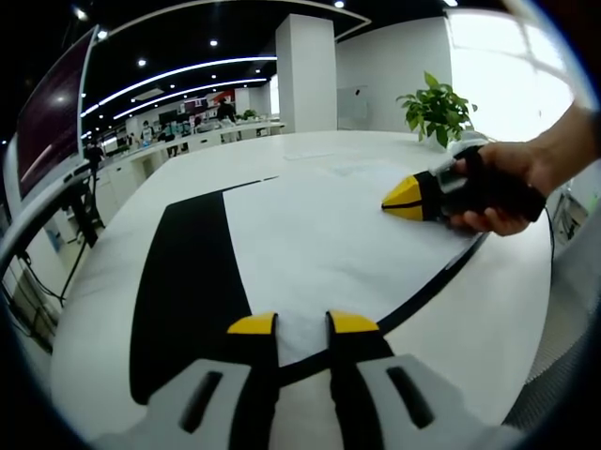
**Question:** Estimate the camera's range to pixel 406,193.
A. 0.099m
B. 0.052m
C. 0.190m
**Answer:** C

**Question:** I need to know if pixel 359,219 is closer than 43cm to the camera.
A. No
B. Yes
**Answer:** B

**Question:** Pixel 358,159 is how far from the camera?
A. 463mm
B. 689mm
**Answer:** A

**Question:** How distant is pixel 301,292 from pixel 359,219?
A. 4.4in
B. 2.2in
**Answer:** A

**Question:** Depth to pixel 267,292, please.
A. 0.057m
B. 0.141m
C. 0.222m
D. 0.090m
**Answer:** B

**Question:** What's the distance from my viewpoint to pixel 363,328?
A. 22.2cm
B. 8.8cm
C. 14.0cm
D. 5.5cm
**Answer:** B

